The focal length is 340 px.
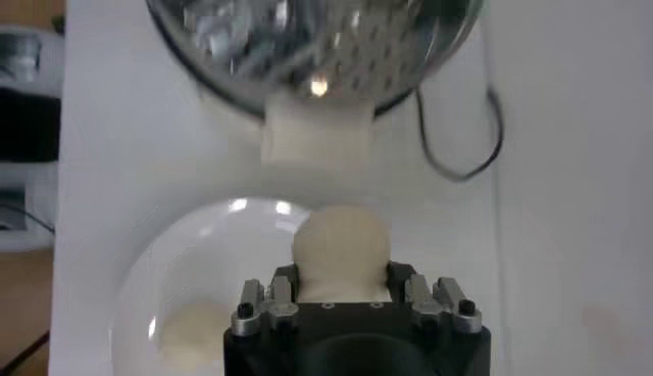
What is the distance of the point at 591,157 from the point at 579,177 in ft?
0.085

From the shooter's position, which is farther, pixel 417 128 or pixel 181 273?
pixel 417 128

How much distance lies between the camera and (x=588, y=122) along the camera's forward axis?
0.376 metres

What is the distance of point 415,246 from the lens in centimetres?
47.4

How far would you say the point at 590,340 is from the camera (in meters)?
0.374

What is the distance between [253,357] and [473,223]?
438 millimetres

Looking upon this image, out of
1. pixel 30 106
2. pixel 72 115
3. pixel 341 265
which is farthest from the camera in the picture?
pixel 30 106

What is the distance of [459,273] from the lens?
48.2 cm

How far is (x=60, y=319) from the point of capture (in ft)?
1.243

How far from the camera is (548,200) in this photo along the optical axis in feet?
1.411

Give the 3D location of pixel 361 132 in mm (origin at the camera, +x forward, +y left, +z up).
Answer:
(264, -25, 49)

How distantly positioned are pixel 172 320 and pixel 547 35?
59.0cm

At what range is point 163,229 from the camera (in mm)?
412

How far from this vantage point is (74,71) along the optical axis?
0.411 m

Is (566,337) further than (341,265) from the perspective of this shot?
Yes

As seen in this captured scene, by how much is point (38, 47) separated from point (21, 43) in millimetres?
33

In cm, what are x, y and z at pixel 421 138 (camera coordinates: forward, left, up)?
(49.2, -13.5, 8.2)

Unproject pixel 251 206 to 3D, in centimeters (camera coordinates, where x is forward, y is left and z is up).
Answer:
(41.6, 9.6, -1.5)

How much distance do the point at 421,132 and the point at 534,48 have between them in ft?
0.599

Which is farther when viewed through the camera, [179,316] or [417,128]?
[417,128]

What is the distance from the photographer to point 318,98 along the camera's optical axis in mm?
254

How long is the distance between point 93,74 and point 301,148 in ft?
1.097

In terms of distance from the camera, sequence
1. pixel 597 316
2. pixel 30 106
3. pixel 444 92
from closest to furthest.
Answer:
pixel 597 316 → pixel 444 92 → pixel 30 106
